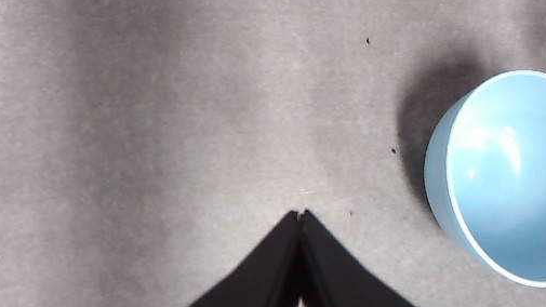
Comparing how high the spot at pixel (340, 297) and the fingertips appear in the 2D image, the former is lower.
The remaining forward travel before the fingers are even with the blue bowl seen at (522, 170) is 18.2 cm.
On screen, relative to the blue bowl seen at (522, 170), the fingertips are lower.
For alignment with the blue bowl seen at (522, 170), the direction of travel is right.
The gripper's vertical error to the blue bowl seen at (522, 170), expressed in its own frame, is 7.0 cm down.
